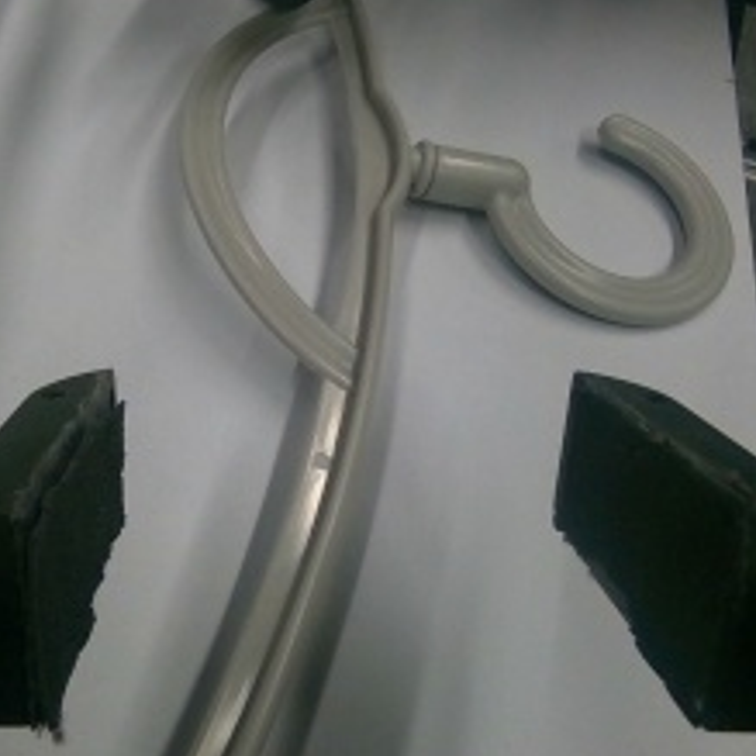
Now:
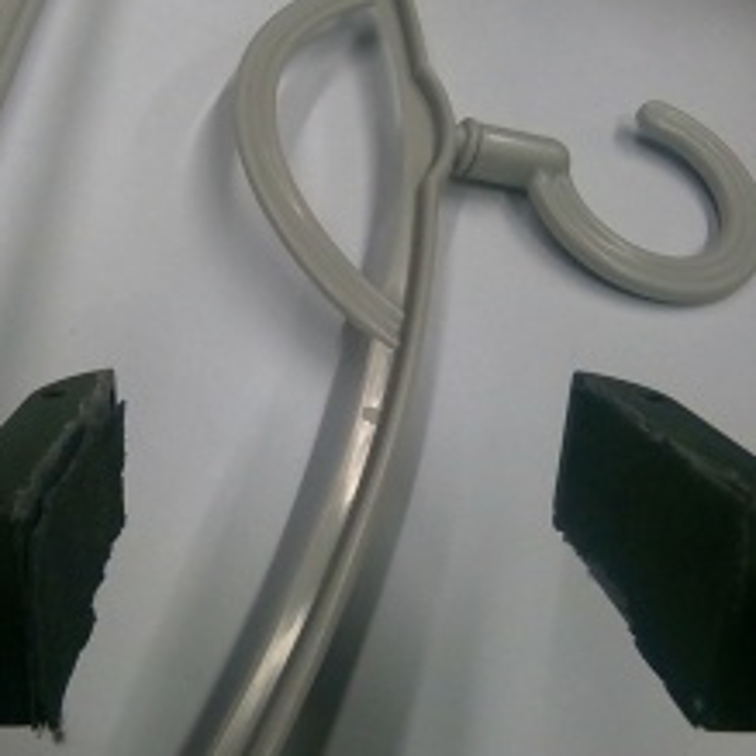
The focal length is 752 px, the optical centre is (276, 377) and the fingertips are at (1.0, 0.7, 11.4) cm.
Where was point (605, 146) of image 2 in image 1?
[567, 164]
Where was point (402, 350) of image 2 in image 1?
[355, 390]
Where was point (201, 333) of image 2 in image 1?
[150, 378]
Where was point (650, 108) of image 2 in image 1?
[612, 122]
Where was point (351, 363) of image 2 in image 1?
[303, 404]
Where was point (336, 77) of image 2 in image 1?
[289, 100]
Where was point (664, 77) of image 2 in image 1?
[626, 90]
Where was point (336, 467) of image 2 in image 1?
[289, 514]
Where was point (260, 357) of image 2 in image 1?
[213, 401]
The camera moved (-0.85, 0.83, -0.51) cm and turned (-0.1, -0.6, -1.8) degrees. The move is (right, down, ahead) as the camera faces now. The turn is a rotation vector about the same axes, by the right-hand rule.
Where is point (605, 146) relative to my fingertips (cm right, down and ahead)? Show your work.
In image 1: (567, 164)
Lens distortion: small
With the camera's turn undone = (567, 164) rotated by (0.1, 0.6, 1.8) degrees = (583, 171)
Parallax in y = 171 - 146 = 25 px
Pixels from centre = 171 - 377 = -206 px
Depth = (focal length × move down - pixels from centre × move ahead) / parallax = (752 × 0.83 - (-206) × (-0.51)) / 25 = (624.16 - 105.06) / 25 = 519.1 / 25 = 20.8 cm
Right of the camera = (x - centre x) × depth / focal length = (605 - 276) × 20.8 / 752 = 9.1 cm
Down from the camera = (y - centre y) × depth / focal length = (146 - 377) × 20.8 / 752 = -6.4 cm
From the fingertips = (right, down, depth) - fingertips = (9.1, -6.4, 20.8) - (1.0, 0.7, 11.4) = (8.1, -7.1, 9.4) cm
Between the fingers? no
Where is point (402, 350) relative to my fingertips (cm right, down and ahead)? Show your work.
In image 1: (355, 390)
Lens distortion: small
With the camera's turn undone = (355, 390) rotated by (0.1, 0.6, 1.8) degrees = (363, 391)
Parallax in y = 391 - 350 = 41 px
Pixels from centre = 391 - 377 = 14 px
Depth = (focal length × move down - pixels from centre × move ahead) / parallax = (752 × 0.83 - 14 × (-0.51)) / 41 = (624.16 - (-7.14)) / 41 = 631.3 / 41 = 15.4 cm
Right of the camera = (x - centre x) × depth / focal length = (402 - 276) × 15.4 / 752 = 2.6 cm
Down from the camera = (y - centre y) × depth / focal length = (350 - 377) × 15.4 / 752 = -0.6 cm
From the fingertips = (right, down, depth) - fingertips = (2.6, -0.6, 15.4) - (1.0, 0.7, 11.4) = (1.6, -1.3, 4.0) cm
Between the fingers? no
